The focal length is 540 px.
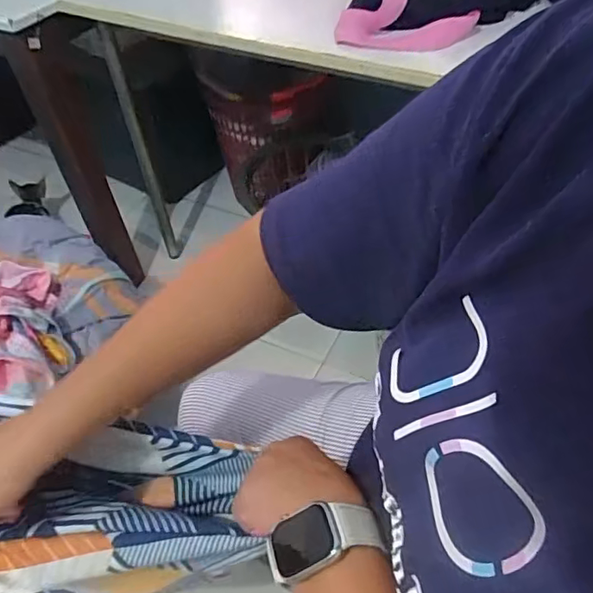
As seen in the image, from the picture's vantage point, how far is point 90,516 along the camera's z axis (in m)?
0.446

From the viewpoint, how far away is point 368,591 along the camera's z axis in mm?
305

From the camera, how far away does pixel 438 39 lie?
83.8 cm

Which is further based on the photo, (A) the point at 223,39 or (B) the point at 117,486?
(A) the point at 223,39

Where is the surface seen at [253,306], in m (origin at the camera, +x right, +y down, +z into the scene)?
(-0.033, 0.009, 0.423)

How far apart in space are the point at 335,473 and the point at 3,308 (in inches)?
26.12

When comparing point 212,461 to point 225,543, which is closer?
point 225,543

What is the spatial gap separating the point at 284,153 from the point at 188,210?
365 mm

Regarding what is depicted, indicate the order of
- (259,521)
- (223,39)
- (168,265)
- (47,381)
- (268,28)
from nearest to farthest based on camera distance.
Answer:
1. (259,521)
2. (47,381)
3. (223,39)
4. (268,28)
5. (168,265)

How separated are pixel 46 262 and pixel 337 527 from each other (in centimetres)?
85.9

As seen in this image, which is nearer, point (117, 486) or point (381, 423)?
point (381, 423)

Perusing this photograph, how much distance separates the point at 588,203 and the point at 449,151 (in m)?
0.078

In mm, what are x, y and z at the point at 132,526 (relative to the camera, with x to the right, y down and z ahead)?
(-132, 186, 439)

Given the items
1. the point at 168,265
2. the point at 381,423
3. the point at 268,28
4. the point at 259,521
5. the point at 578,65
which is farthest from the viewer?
the point at 168,265

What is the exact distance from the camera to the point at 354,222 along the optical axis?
1.169 ft

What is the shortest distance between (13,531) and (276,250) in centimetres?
31.6

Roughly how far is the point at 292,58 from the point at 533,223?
2.396ft

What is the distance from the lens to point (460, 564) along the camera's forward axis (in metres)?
0.252

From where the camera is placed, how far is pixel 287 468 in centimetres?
38.9

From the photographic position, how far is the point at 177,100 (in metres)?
1.364

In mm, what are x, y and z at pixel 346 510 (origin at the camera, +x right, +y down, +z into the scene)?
(32, 134, 332)

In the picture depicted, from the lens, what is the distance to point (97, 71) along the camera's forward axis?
136.4 cm

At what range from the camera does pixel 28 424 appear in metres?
0.385
